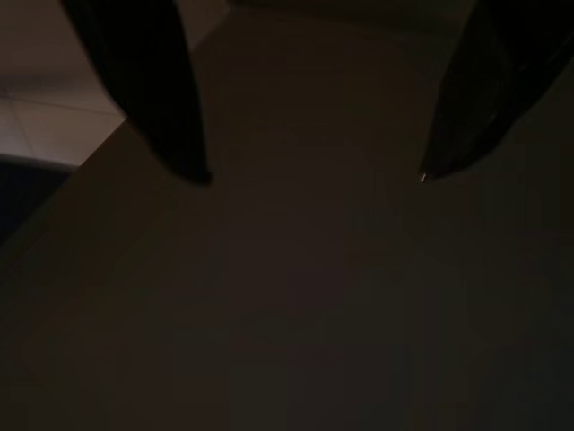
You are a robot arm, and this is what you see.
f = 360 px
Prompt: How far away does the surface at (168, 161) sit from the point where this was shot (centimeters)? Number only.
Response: 8.4

